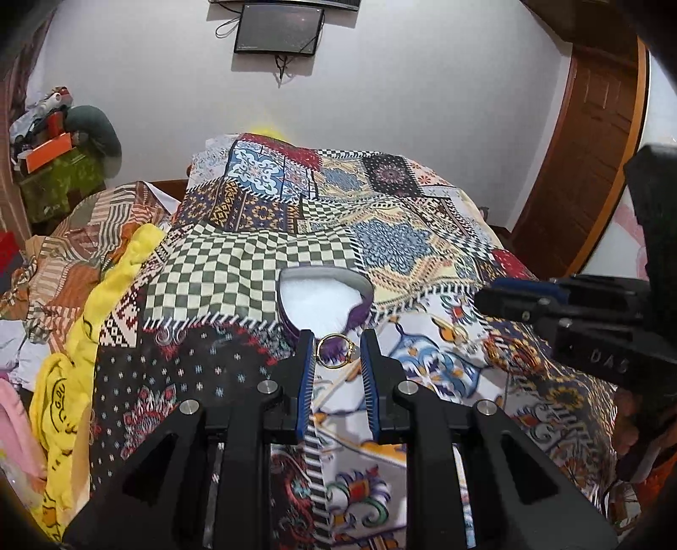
Question: Report the depth value at the patchwork-print bedspread at (262,249). Answer unknown if you can't see it.
Answer: 335 mm.

Question: Depth reading at the white wall at (423,84)? Answer unknown if you can't see it.
Answer: 1152 mm.

Question: Locate a bed with one point. Answer unknown if you can't see it.
Answer: (423,237)

Question: the depth at the purple heart-shaped jewelry box? Answer unknown if you can't see it.
Answer: 258 mm.

